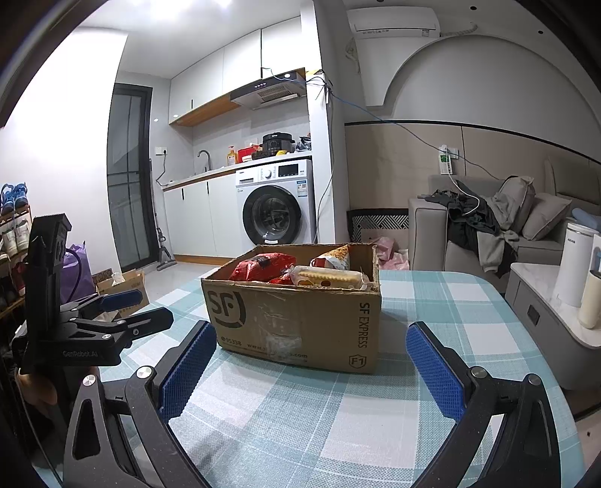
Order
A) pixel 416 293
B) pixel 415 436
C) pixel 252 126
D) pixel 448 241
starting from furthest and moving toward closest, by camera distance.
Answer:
pixel 252 126, pixel 448 241, pixel 416 293, pixel 415 436

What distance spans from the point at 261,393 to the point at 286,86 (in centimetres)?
272.8

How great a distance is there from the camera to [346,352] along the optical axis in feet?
0.800

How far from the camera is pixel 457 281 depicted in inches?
18.42

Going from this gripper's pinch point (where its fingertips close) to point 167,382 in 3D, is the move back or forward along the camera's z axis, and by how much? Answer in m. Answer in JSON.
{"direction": "back", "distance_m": 0.070}

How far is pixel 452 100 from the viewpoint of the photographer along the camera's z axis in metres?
1.886

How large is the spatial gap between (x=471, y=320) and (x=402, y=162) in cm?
249.4

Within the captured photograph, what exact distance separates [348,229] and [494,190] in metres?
1.865

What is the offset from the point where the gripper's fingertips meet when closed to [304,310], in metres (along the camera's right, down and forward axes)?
(-0.008, 0.018, 0.111)

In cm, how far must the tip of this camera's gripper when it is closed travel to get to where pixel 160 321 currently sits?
14.0

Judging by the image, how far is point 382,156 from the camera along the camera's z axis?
2396 mm

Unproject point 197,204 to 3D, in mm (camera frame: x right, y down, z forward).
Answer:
(-1284, -621, 2326)

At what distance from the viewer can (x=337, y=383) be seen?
0.243 metres

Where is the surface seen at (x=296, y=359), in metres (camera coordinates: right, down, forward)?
(-0.019, 0.126, 0.269)

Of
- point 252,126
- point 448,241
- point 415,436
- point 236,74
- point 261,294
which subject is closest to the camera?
point 415,436

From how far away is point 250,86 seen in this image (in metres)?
1.964

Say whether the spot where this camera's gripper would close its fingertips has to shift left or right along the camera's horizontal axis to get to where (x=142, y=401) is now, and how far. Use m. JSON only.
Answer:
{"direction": "left", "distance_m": 0.053}

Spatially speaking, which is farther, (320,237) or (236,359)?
(320,237)

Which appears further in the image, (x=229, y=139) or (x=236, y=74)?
(x=229, y=139)

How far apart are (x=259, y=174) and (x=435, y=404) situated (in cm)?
204.3

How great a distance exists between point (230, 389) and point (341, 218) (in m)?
2.138

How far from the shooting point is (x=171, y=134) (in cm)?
243.1

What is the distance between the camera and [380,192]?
251.9cm

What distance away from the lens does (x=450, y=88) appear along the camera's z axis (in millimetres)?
1839

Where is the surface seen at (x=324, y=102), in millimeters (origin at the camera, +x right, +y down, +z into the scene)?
(120, -1374, 1684)
